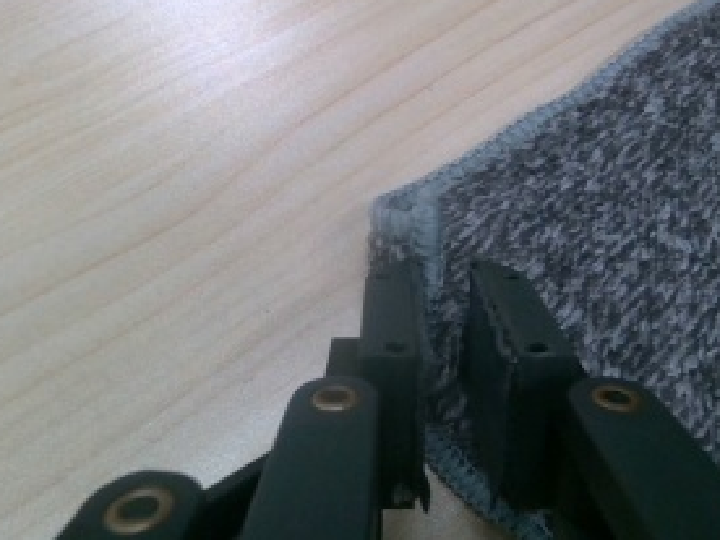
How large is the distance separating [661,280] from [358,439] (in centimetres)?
6.4

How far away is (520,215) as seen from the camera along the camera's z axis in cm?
10.4

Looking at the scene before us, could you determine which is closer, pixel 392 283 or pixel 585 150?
pixel 392 283

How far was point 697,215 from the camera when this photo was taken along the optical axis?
0.105 meters

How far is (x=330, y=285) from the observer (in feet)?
0.398

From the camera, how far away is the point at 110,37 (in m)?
0.159

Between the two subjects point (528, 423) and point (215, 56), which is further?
point (215, 56)

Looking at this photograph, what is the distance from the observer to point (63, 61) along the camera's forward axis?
0.155 meters

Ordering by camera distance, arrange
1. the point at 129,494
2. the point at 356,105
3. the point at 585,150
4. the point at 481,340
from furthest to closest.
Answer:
the point at 356,105
the point at 585,150
the point at 481,340
the point at 129,494

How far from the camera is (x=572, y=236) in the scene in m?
0.100

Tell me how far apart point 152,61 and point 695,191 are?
5.38 inches

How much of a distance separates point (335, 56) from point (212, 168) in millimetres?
48

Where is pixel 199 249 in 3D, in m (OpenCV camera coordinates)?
(-0.035, -0.005, 0.126)

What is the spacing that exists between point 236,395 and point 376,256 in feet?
0.128

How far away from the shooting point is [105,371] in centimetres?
11.3

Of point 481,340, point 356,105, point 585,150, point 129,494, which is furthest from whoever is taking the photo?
point 356,105

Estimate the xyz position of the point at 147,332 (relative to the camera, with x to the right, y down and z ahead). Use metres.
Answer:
(-0.043, 0.013, 0.117)

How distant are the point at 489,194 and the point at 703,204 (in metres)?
0.042

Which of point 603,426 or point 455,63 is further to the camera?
point 455,63

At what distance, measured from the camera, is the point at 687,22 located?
147 millimetres

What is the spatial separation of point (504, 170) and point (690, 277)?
0.045 meters

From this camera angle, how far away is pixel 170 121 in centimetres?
14.4

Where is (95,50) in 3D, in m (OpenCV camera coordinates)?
(-0.072, -0.060, 0.157)
